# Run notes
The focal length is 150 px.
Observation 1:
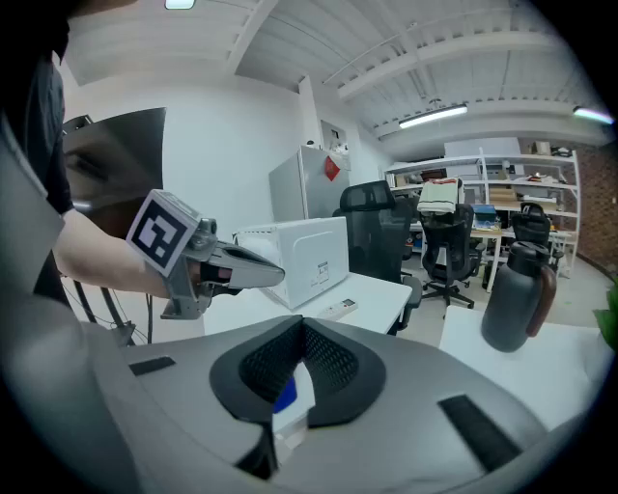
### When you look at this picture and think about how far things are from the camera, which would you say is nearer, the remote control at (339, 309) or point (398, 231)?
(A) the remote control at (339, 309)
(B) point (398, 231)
(A)

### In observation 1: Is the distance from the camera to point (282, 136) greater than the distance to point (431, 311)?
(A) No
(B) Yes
(B)

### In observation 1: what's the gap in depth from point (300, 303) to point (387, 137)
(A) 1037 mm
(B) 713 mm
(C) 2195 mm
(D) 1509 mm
(C)

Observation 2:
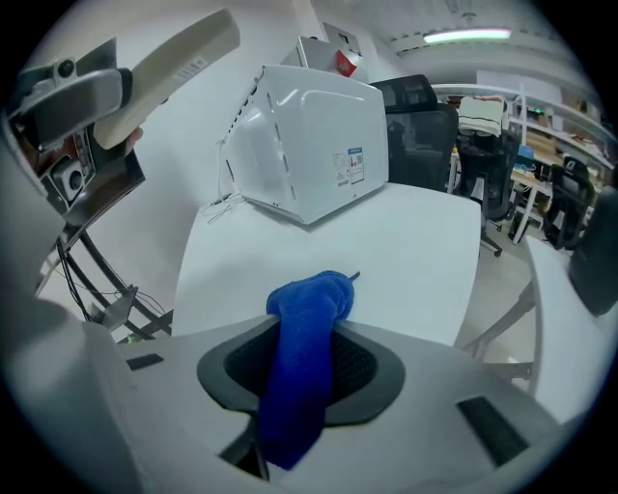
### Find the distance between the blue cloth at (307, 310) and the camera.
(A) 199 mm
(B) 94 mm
(B)

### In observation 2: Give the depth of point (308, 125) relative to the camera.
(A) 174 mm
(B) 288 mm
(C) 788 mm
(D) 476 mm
(A)

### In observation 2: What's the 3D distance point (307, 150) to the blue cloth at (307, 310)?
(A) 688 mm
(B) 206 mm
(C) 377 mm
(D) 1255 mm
(B)

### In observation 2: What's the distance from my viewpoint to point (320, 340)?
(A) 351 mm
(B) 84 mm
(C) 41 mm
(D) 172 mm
(B)

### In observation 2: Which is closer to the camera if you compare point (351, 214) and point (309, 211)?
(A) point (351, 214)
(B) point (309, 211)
(B)

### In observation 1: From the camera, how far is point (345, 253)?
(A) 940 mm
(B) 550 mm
(B)

